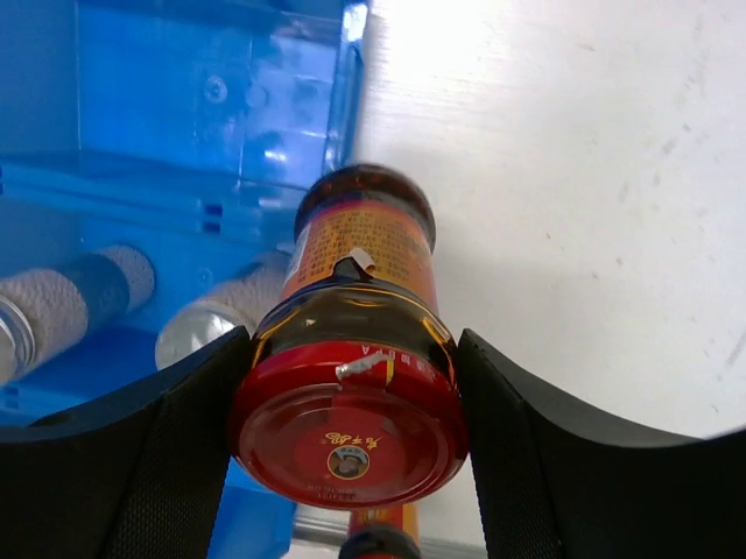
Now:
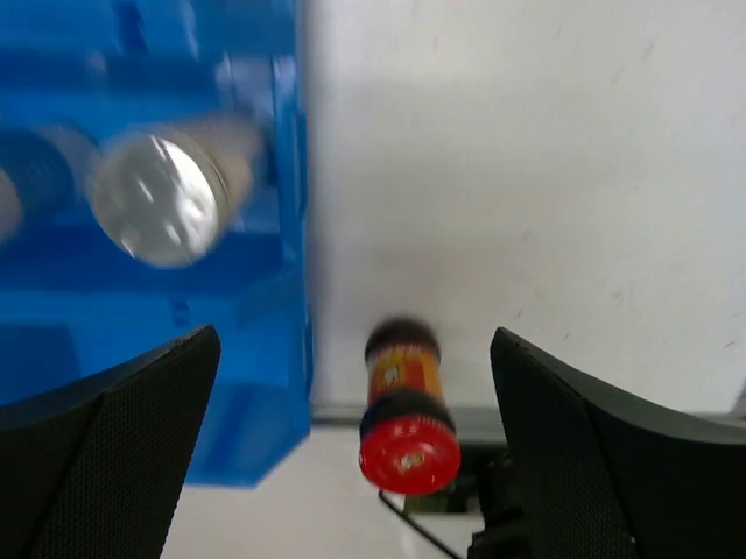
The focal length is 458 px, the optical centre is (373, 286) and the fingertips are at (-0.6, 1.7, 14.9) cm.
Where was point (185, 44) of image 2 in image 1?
[252, 233]
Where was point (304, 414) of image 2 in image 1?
[289, 529]
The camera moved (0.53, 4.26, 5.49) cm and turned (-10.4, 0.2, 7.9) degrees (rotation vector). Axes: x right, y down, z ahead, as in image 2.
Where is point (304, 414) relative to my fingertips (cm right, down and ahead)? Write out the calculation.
Same point in image 1: (289, 529)
Lens distortion: small, but there's too little parallax to triangulate reliably
Estimated depth ≈ 38.2 cm
Right of the camera = (x - centre x) · depth / focal length = (304 - 373) · 38.2 / 458 = -5.8 cm
Down from the camera = (y - centre y) · depth / focal length = (414 - 286) · 38.2 / 458 = 10.7 cm
From the fingertips = (right, down, depth) - fingertips = (-5.8, 10.7, 38.2) - (-0.6, 1.7, 14.9) = (-5.2, 9.0, 23.3) cm
Would closing now pinch that exact spot? no
